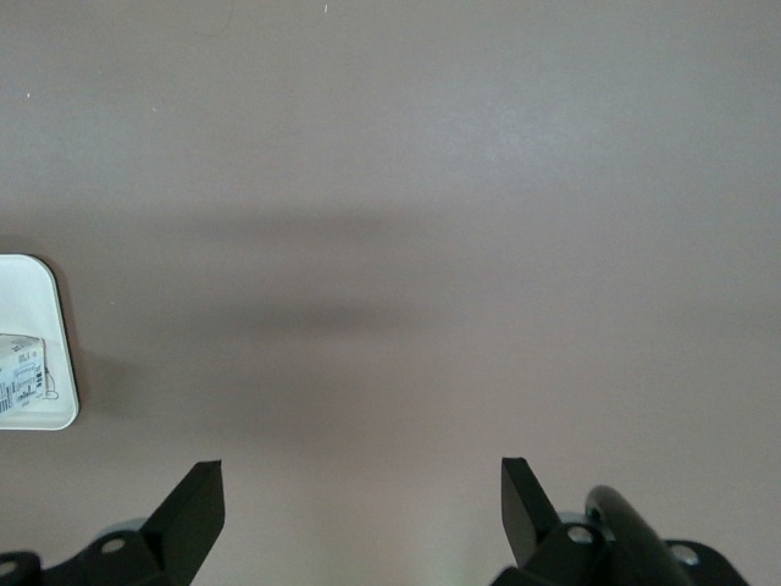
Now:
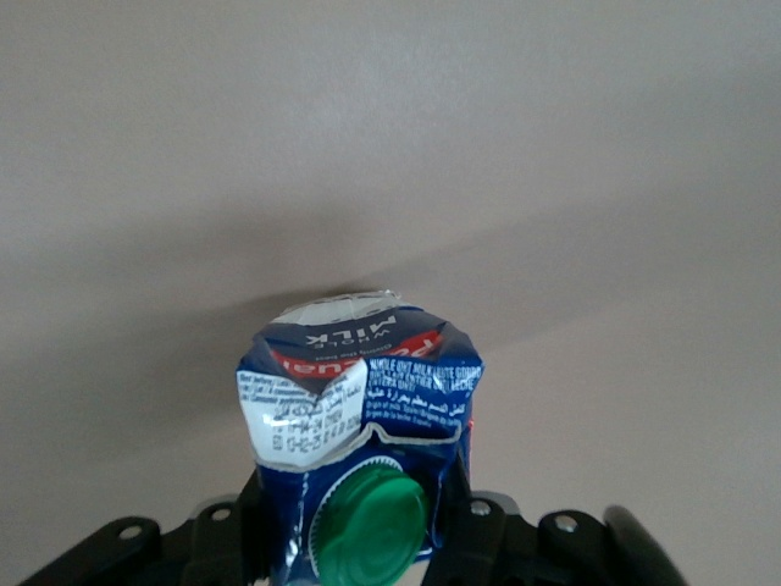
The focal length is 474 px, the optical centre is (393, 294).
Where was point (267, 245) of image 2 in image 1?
[404, 246]
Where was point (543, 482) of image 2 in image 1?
[543, 462]
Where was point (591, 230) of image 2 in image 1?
[621, 291]
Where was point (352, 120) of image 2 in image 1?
[478, 183]
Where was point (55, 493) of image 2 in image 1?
[235, 360]
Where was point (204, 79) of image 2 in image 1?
[398, 141]
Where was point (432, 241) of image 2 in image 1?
[508, 270]
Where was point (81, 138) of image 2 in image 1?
[320, 158]
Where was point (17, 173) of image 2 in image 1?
[281, 170]
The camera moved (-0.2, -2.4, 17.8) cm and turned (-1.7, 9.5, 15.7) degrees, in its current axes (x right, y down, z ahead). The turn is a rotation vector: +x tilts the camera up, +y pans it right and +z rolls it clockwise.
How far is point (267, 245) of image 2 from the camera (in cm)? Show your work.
Same point in image 1: (404, 246)
Lens distortion: small
Corrected for the turn = (404, 246) rotated by (1.7, -9.5, -15.7) degrees = (310, 241)
Parallax in x = 310 - 267 = 43 px
Pixels from centre = 310 - 393 = -83 px
Depth = (focal length * move right - pixels from centre * move ahead) / parallax = (474 * (-0.2) - (-83) * 17.8) / 43 = (-94.8 - (-1477.4)) / 43 = 1382.6 / 43 = 32.2 cm
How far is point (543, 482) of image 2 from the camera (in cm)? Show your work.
Same point in image 1: (543, 462)
Lens distortion: small
Corrected for the turn = (543, 462) rotated by (1.7, -9.5, -15.7) degrees = (495, 406)
Parallax in y = 406 - 482 = -76 px
Pixels from centre = 406 - 294 = 112 px
Depth = (focal length * move down - pixels from centre * move ahead) / parallax = (474 * (-2.4) - 112 * 17.8) / (-76) = (-1137.6 - 1993.6) / (-76) = -3131.2 / (-76) = 41.2 cm
